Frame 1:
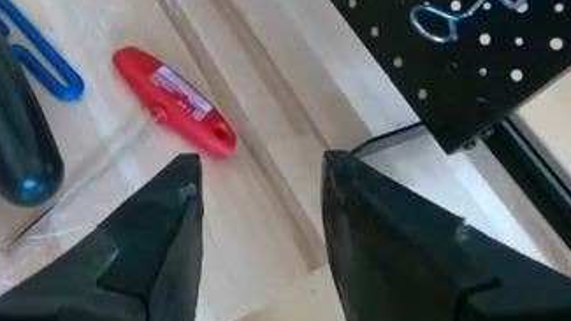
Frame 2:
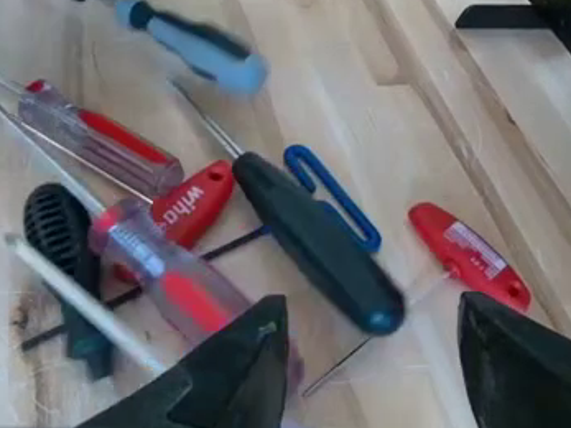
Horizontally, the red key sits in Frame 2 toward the right.
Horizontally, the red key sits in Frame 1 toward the left.
